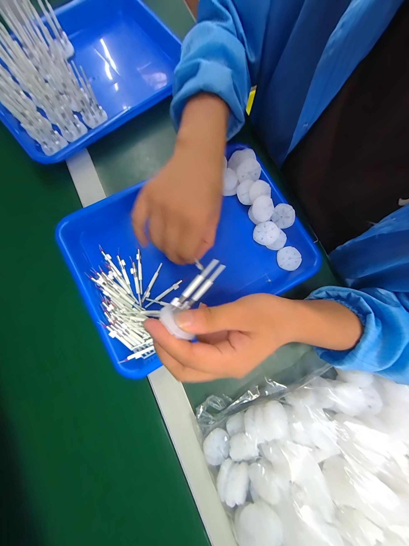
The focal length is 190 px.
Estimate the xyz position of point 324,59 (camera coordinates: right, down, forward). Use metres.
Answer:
(0.114, -0.202, 0.176)

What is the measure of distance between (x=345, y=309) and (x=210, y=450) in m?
0.244

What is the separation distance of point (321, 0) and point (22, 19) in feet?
1.433

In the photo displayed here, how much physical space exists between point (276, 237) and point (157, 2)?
76.2 centimetres

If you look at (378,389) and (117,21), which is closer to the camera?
(378,389)

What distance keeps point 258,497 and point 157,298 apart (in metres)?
0.277

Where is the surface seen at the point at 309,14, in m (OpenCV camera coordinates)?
(0.103, -0.255, 0.184)

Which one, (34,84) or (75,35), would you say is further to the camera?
(75,35)

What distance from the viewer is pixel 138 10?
37.3cm

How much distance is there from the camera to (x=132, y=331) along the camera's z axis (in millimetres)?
255

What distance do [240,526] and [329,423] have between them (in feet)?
0.522

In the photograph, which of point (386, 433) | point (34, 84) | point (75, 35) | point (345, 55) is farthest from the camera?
point (75, 35)

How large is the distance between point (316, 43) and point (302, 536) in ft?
1.736

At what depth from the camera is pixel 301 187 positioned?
30.6 cm

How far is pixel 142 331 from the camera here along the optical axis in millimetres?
260

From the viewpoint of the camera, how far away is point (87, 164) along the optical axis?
1.034 feet

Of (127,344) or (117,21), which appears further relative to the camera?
(117,21)

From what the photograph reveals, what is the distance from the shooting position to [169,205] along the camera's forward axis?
0.661 feet

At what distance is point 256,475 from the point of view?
23.4 centimetres

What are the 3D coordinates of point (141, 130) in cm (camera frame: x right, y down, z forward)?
(-11.6, -26.2, 34.2)

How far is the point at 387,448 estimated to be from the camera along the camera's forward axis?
214 mm

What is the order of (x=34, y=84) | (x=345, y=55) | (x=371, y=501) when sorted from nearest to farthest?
(x=345, y=55) < (x=371, y=501) < (x=34, y=84)

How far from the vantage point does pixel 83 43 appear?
36.6 centimetres
